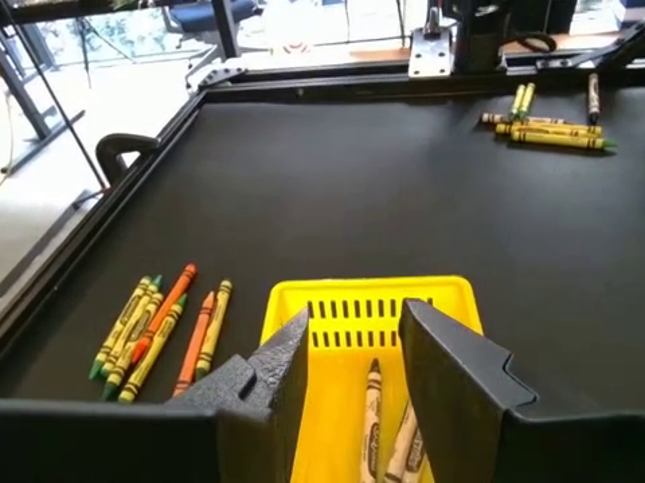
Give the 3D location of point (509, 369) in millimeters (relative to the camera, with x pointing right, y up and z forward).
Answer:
(30, -20, 70)

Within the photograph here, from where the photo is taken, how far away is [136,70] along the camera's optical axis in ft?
10.638

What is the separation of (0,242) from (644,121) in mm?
2260

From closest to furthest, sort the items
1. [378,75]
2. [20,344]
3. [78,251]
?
[20,344], [78,251], [378,75]

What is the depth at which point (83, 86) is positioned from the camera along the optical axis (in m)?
3.134

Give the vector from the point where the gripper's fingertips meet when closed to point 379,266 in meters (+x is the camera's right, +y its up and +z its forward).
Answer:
(0.038, 0.001, 0.232)

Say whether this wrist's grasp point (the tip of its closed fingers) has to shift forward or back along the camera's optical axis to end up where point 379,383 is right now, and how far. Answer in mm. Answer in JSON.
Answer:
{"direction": "forward", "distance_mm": 149}

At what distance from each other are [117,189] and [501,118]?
1.352 ft

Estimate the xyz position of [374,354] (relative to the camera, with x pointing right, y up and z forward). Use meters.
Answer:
(0.033, -0.072, 0.278)

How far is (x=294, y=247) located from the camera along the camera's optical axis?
0.369 m

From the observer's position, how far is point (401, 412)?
0.250 metres

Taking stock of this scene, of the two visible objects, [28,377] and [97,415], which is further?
[28,377]

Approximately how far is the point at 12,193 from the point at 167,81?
132.9cm

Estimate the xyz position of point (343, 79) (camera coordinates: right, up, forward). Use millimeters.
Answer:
(27, 213, 574)

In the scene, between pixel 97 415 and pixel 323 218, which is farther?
pixel 323 218

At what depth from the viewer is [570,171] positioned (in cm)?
40.2

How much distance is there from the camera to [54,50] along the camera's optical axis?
322.0cm

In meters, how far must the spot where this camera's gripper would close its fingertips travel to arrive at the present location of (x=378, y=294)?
0.148

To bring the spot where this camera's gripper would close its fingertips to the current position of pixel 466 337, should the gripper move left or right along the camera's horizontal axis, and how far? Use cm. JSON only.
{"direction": "right", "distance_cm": 2.2}

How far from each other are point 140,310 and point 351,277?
6.43 inches

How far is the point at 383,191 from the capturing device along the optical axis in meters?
0.412

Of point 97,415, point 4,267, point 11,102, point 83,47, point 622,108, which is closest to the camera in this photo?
point 97,415

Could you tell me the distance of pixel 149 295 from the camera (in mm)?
337

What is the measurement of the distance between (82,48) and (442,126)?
3.534 metres

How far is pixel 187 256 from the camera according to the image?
0.375 metres

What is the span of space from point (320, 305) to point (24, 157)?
2769 millimetres

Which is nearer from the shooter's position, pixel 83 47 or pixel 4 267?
pixel 4 267
